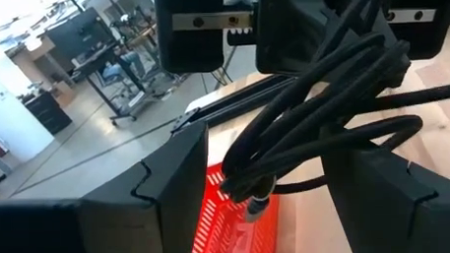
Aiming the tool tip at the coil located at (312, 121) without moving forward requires 1.2 cm to the right and 1.3 cm up.
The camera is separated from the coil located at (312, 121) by 9.2 cm.
